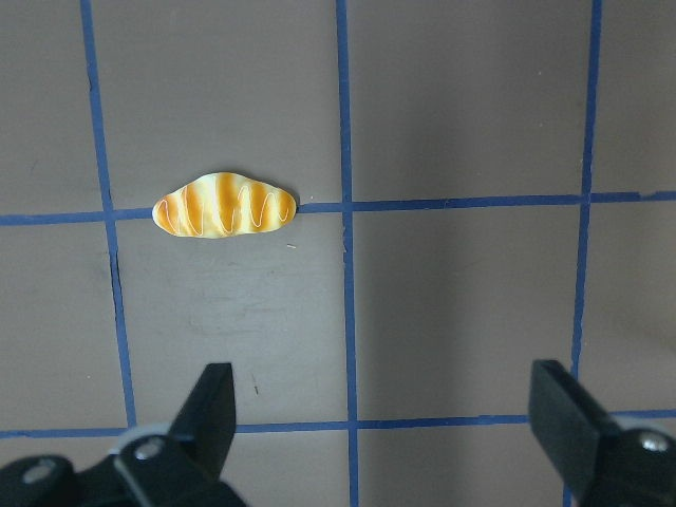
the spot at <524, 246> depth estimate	0.503m
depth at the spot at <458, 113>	0.479m
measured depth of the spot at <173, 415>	0.534m
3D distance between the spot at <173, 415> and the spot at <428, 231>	0.336m
